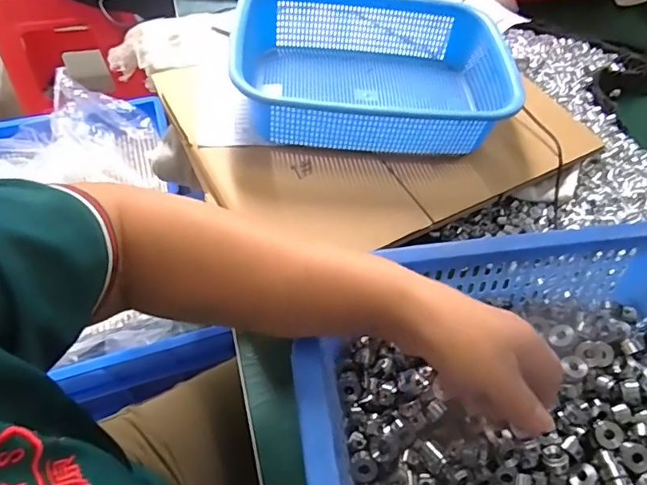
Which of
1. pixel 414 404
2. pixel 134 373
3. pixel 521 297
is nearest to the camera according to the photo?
pixel 414 404

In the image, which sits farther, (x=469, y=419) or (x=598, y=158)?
(x=598, y=158)

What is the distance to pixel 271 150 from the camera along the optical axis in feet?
1.642

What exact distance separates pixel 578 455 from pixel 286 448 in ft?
0.746

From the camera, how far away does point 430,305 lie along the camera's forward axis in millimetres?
296

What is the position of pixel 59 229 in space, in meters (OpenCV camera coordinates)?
(-0.142, -0.007, 0.271)

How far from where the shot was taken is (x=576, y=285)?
43.9 cm

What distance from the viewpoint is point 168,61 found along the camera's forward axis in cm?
65.1

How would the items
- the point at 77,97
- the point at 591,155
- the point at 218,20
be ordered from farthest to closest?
1. the point at 77,97
2. the point at 218,20
3. the point at 591,155

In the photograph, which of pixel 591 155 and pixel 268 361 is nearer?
pixel 268 361

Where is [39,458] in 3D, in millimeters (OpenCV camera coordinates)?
(-121, 92, 218)

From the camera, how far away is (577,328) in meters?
0.402

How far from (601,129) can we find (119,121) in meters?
0.930

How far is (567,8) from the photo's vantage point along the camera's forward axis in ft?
2.805

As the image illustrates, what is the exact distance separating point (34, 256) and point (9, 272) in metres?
0.015

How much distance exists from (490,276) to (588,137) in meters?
0.270

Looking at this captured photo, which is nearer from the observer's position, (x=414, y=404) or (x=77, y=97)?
(x=414, y=404)

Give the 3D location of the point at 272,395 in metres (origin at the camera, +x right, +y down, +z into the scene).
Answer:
(-0.043, 0.132, 0.432)

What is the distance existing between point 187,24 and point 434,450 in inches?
23.87

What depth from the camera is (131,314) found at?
2.809 feet

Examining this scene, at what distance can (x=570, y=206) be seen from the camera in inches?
20.61

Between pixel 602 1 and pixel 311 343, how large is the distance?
856 millimetres

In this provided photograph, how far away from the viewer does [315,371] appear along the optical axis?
0.333 metres
